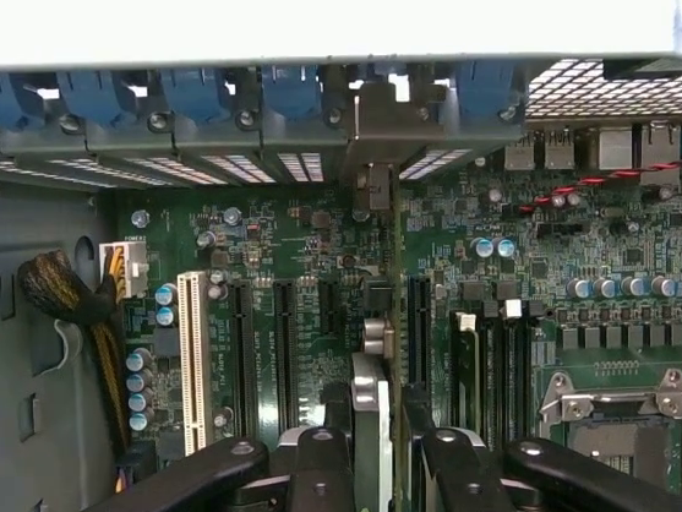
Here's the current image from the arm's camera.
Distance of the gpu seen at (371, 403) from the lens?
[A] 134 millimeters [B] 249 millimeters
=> A
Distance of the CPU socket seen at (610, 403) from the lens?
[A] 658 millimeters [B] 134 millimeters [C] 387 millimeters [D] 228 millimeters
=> D
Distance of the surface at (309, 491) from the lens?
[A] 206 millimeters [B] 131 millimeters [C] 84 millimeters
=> C
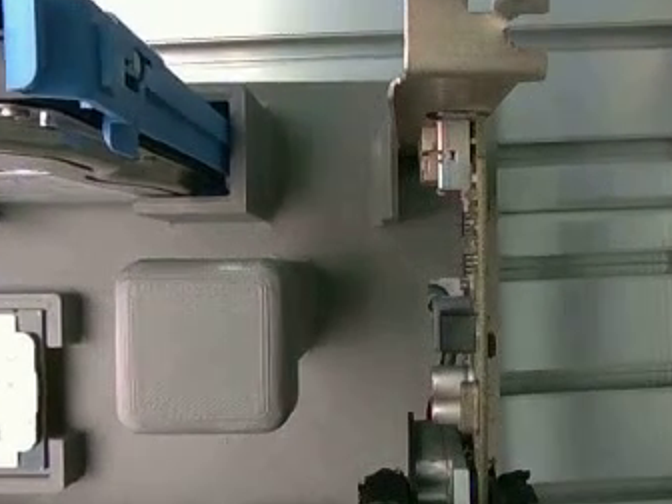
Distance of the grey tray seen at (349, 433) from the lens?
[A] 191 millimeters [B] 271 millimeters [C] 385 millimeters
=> B
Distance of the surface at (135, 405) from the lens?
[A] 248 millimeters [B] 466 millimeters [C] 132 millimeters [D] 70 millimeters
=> C
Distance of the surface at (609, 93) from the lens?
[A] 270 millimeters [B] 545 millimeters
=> A
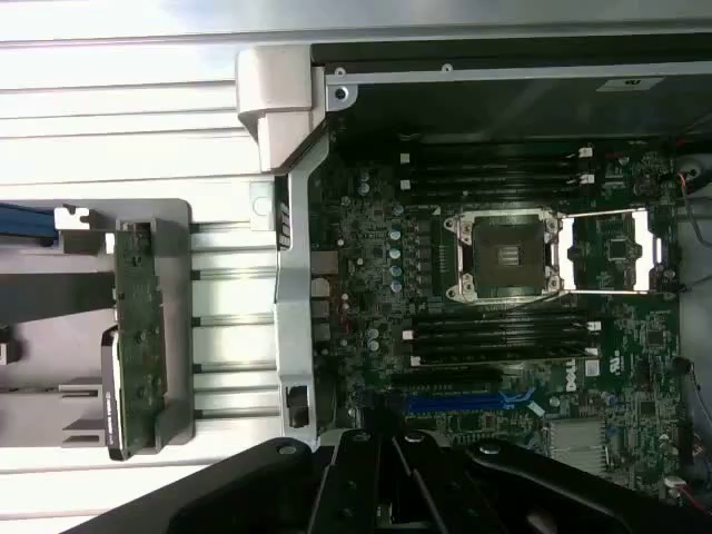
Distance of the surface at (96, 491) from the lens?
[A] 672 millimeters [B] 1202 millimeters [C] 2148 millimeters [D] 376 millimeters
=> D
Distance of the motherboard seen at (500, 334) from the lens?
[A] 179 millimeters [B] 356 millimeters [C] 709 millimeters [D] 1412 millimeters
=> B
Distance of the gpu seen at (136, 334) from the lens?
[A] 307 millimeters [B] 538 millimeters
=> A
